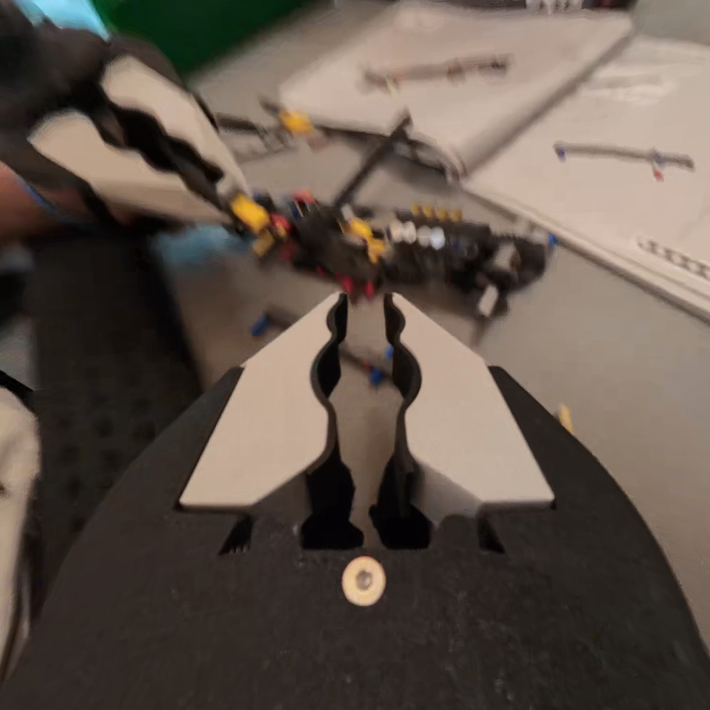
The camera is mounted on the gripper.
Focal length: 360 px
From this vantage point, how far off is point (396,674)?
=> 1.7 inches
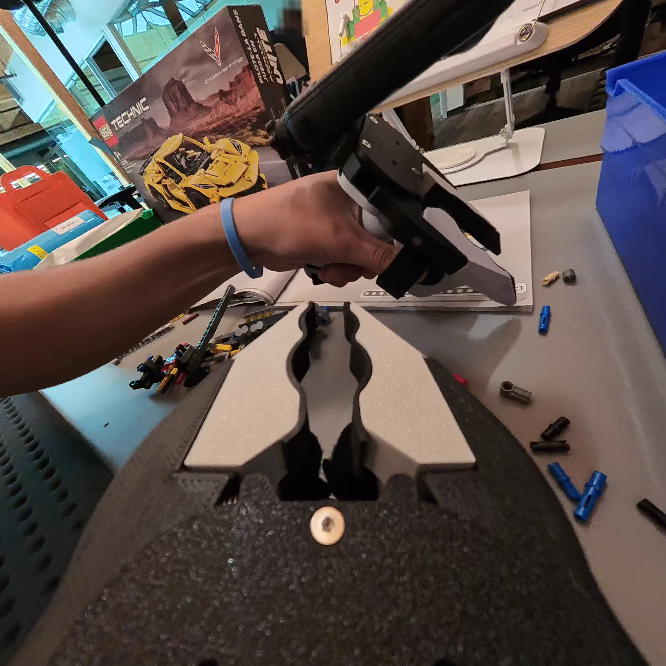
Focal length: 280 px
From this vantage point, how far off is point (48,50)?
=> 163.6 inches
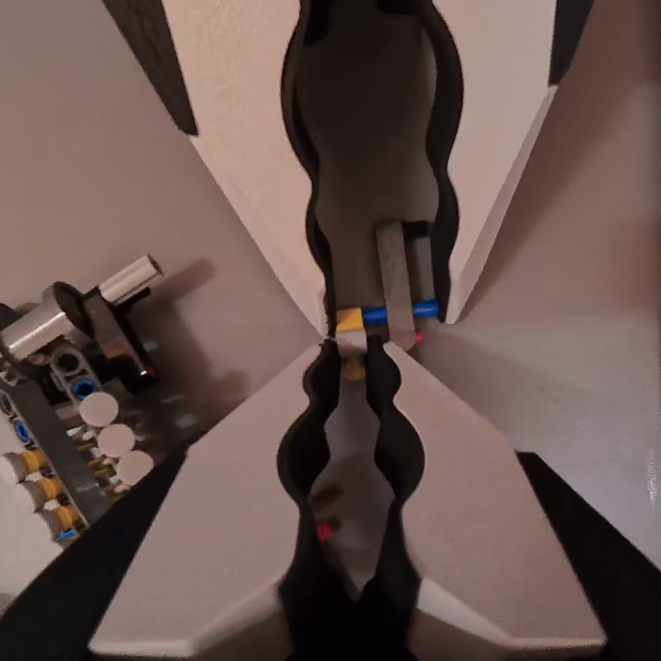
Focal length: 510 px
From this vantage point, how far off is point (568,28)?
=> 4.2 inches
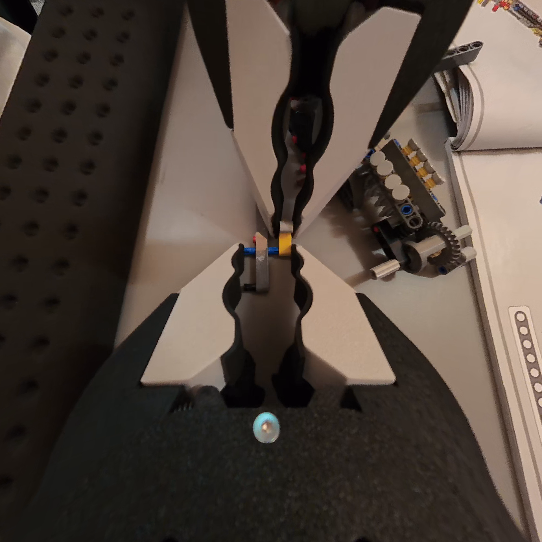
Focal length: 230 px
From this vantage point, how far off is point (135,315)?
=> 5.7 inches
